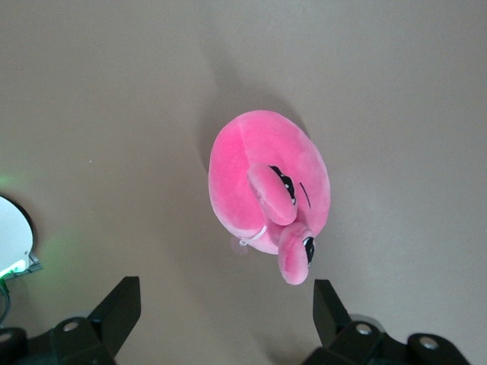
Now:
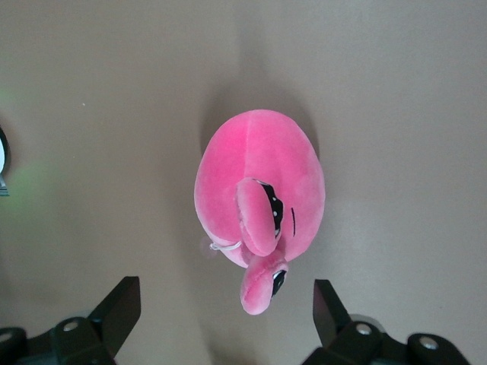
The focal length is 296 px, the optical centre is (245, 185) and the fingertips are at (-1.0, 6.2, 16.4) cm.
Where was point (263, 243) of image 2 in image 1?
[284, 210]
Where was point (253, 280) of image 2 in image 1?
[287, 251]
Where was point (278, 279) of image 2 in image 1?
[308, 246]
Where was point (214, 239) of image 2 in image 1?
[242, 235]
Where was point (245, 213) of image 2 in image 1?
[261, 189]
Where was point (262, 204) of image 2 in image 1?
[273, 178]
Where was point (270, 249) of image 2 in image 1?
[292, 215]
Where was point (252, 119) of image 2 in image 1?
[241, 121]
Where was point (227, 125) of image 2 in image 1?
[222, 133]
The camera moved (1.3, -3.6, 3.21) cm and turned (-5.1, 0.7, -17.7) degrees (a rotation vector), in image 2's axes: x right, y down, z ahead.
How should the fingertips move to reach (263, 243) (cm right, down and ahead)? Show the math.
In image 1: (284, 210)
Lens distortion: small
Without the rotation = (284, 210) rotated by (5.1, -0.7, 17.7) degrees = (275, 194)
Shift in y = 194 - 243 = -49 px
Pixels from centre = 194 - 185 = 9 px
Depth = (focal length · move down - pixels from centre · move ahead) / shift = (296 · (-3.6) - 9 · 3.21) / (-49) = (-1065.6 - 28.89) / (-49) = -1094.49 / (-49) = 22.3 cm
Right of the camera = (x - centre x) · depth / focal length = (263 - 245) · 22.3 / 296 = 1.4 cm
Down from the camera = (y - centre y) · depth / focal length = (243 - 185) · 22.3 / 296 = 4.4 cm
Offset = (right, down, depth) - fingertips = (1.4, 4.4, 22.3) - (-1.0, 6.2, 16.4) = (2.4, -1.8, 5.9) cm
Between the fingers? no
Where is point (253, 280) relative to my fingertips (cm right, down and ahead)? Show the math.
In image 1: (287, 251)
Lens distortion: small
Without the rotation = (287, 251) rotated by (5.1, -0.7, 17.7) degrees = (265, 233)
Shift in y = 233 - 280 = -47 px
Pixels from centre = 233 - 185 = 48 px
Depth = (focal length · move down - pixels from centre · move ahead) / shift = (296 · (-3.6) - 48 · 3.21) / (-47) = (-1065.6 - 154.08) / (-47) = -1219.68 / (-47) = 26.0 cm
Right of the camera = (x - centre x) · depth / focal length = (253 - 245) · 26.0 / 296 = 0.7 cm
Down from the camera = (y - centre y) · depth / focal length = (280 - 185) · 26.0 / 296 = 8.3 cm
Offset = (right, down, depth) - fingertips = (0.7, 8.3, 26.0) - (-1.0, 6.2, 16.4) = (1.7, 2.1, 9.6) cm
Between the fingers? no
